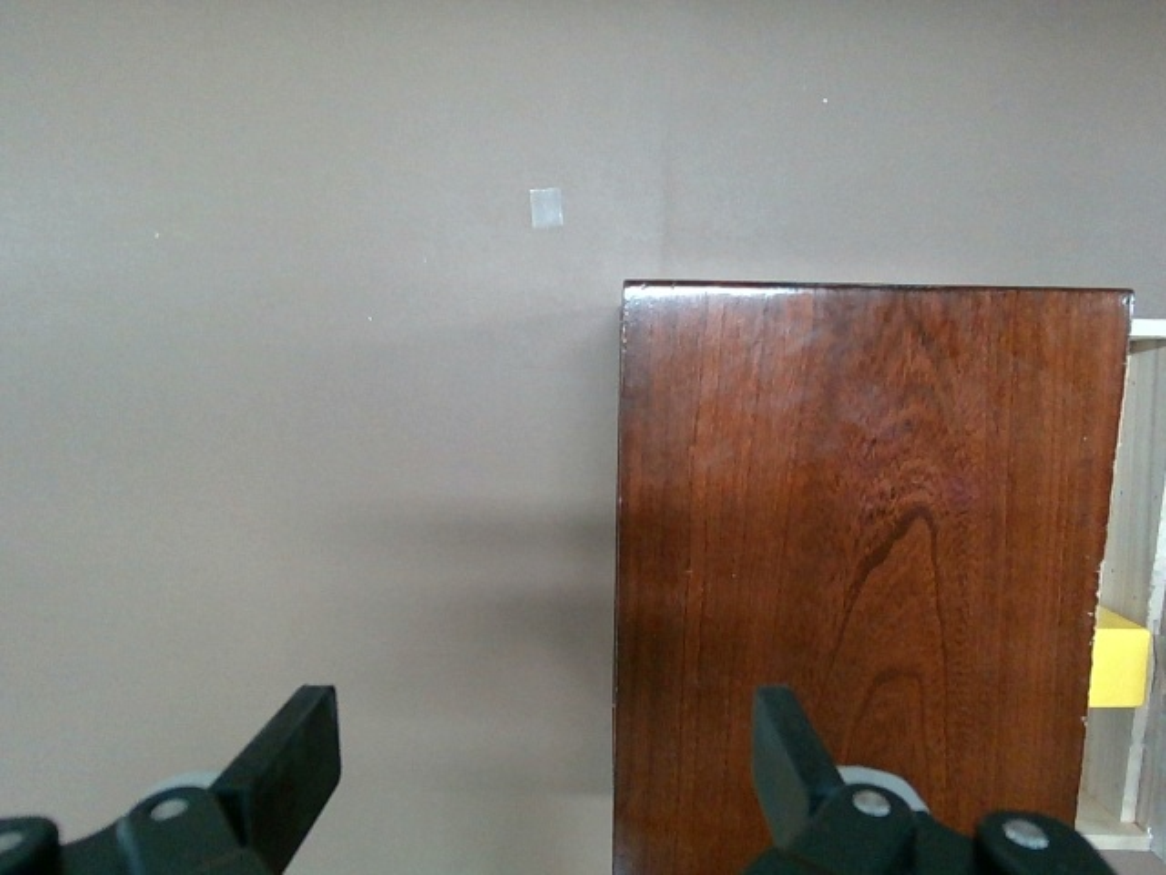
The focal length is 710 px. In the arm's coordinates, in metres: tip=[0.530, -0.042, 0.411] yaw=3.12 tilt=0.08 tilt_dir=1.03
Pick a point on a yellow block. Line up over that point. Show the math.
Yellow block: pixel (1119, 642)
Going straight down, the gripper lands at: (595, 442)
Offset right in the image: about 0.313 m
Offset up in the image: about -0.097 m
Image right, in the arm's axes = (cos(yaw), sin(yaw)) = (cos(3.12), sin(3.12)) = (-1.000, 0.022)
Image up, in the arm's axes = (-sin(yaw), cos(yaw)) = (-0.022, -1.000)
Move = offset right * image right + offset up * image up = 0.313 * (-1.000, 0.022) + (-0.097) * (-0.022, -1.000) = (-0.311, 0.104) m
Target = tip + move = (0.530, -0.042) + (-0.311, 0.104) = (0.219, 0.062) m
Distance to move = sqrt((-0.311)^2 + 0.104^2) = 0.328 m
Lined up to begin with (within 0.02 m)? 0.328 >= 0.02, so no
